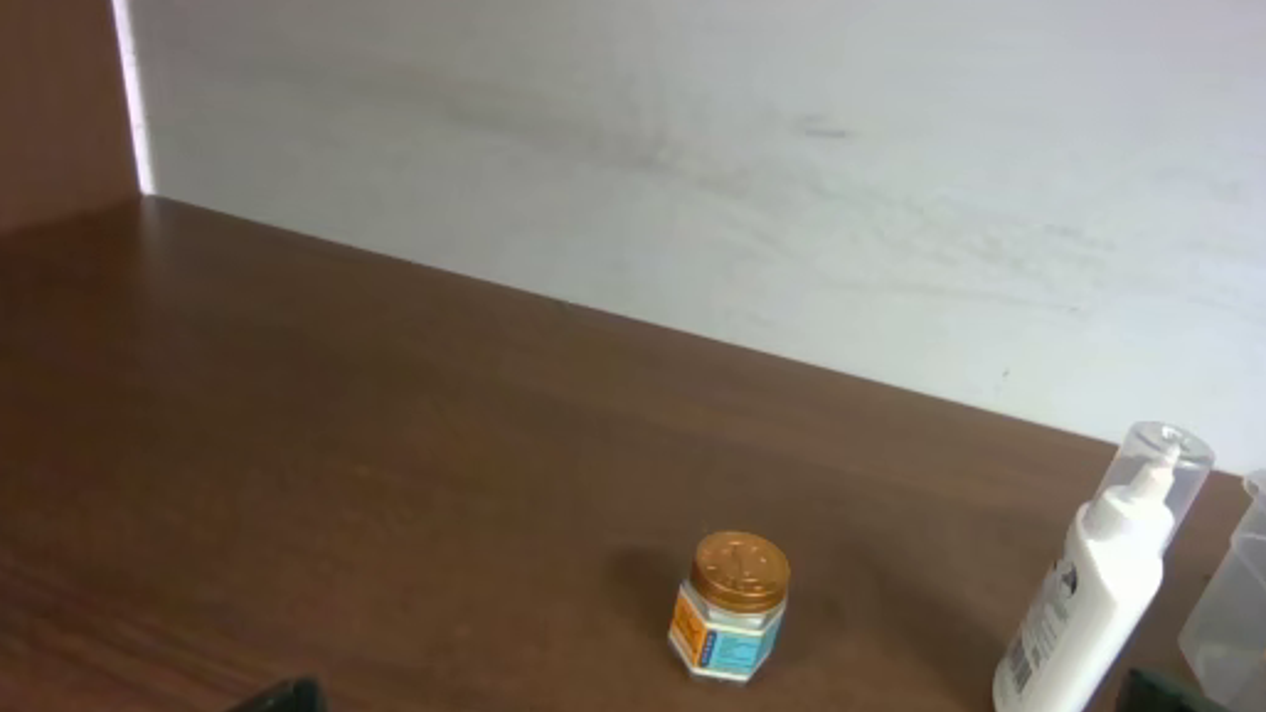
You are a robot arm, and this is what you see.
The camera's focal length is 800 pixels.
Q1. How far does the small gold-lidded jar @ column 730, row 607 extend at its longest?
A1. About 0.059 metres.

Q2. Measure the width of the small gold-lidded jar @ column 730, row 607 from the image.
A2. About 0.040 metres.

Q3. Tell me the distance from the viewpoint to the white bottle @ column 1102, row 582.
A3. About 0.281 metres.

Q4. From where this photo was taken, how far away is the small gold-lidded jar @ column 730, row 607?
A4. About 0.303 metres.

